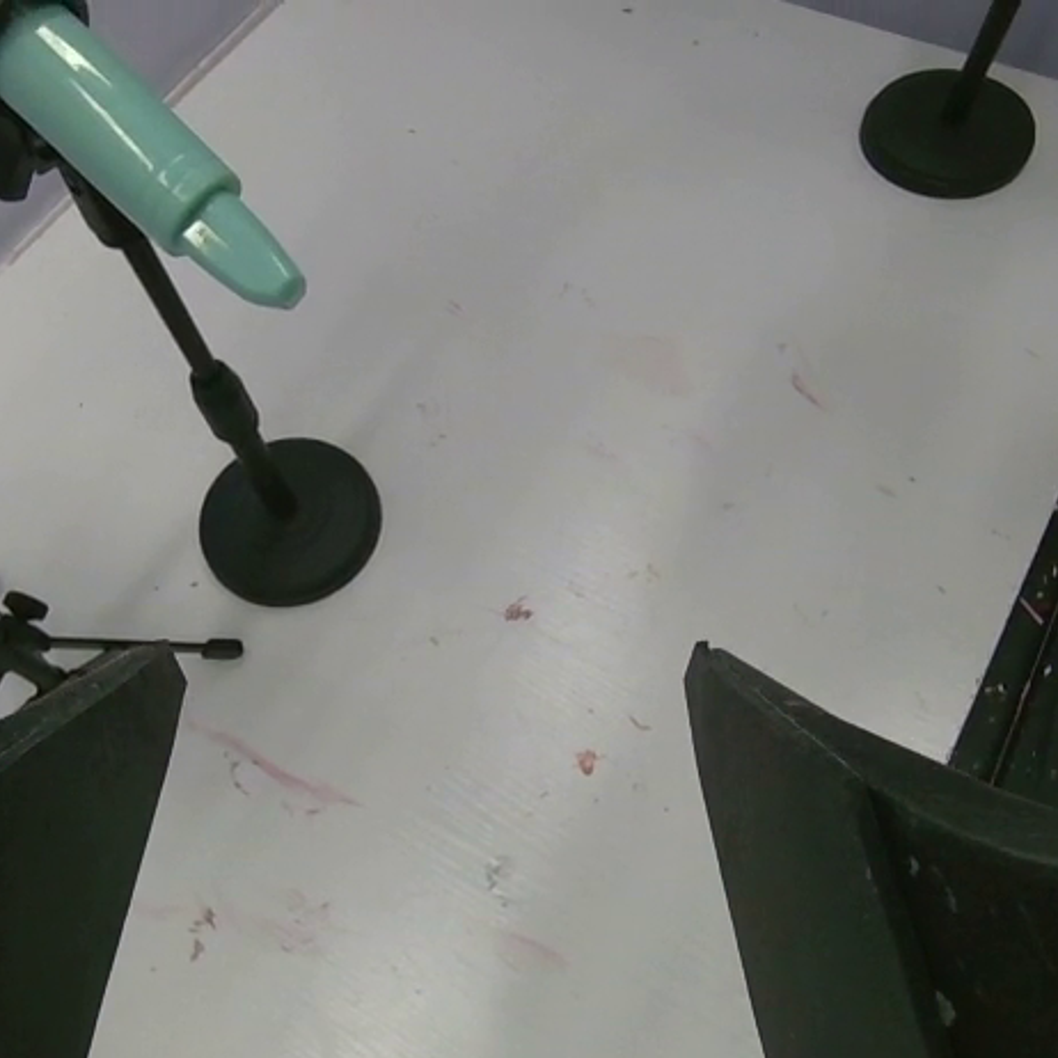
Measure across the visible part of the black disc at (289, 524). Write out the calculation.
Real size ≈ 10.9 cm
Edge pixels: (208, 565), (372, 483)
Apparent size = √((372 − 208)² + (565 − 483)²) = 183 px
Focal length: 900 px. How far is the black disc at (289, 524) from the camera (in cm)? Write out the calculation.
Depth = focal length × real size / apparent size = 900 × 10.9 / 183 = 53.6 cm
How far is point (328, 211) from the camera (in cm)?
65.9
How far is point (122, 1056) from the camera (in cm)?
43.0
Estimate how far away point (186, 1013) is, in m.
0.436
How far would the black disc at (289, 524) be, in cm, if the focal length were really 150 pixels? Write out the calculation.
Depth = focal length × real size / apparent size = 150 × 10.9 / 183 = 8.9 cm
